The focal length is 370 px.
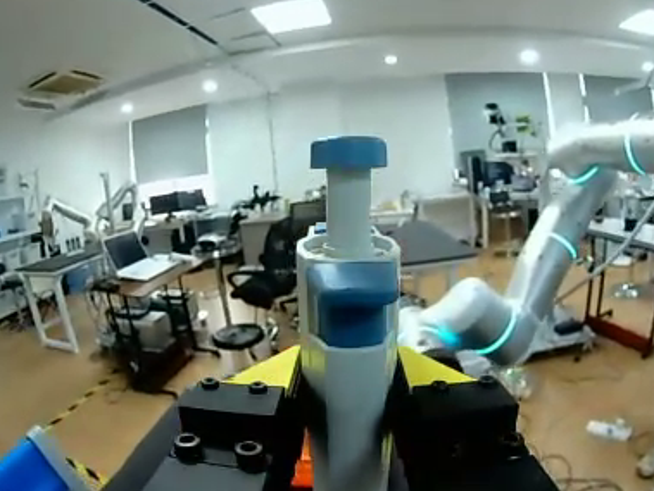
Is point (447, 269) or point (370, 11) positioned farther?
point (370, 11)

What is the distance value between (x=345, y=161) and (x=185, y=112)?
6.08 m

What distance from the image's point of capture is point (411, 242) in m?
2.19

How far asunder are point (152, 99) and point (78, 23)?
2439 millimetres

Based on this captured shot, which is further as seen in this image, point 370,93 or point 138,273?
point 370,93

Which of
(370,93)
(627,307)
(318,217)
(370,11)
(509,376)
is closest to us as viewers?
(509,376)

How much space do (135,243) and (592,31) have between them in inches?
191.06

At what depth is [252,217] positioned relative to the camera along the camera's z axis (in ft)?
13.85

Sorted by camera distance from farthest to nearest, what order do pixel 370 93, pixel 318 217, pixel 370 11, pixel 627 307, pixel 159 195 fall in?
pixel 159 195 → pixel 370 93 → pixel 318 217 → pixel 370 11 → pixel 627 307

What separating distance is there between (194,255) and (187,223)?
9.841 feet

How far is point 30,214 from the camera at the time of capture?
3.59 m

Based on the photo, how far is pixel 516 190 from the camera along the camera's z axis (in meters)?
4.61

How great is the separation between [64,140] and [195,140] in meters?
2.15

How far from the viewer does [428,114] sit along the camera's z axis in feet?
15.84

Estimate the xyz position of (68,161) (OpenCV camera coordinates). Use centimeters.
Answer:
(-386.1, -114.3, 434.4)

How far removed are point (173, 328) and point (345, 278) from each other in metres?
2.90

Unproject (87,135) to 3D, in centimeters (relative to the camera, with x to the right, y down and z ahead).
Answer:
(-383.5, -164.1, 471.8)

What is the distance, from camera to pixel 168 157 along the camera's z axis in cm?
551.5

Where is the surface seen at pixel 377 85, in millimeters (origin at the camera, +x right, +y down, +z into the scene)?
(697, -2262, 4804)

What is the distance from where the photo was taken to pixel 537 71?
436.6 centimetres

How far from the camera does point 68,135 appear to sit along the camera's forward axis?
430.7 centimetres

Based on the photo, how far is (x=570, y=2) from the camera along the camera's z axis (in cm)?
216.3

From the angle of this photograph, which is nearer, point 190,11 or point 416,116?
point 190,11
